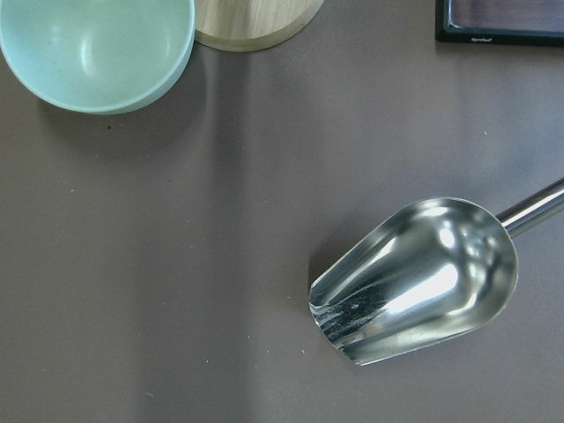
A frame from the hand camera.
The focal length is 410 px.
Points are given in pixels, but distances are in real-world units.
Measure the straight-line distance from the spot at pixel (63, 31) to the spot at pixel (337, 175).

About 240 mm.

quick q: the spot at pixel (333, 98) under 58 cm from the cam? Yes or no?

yes

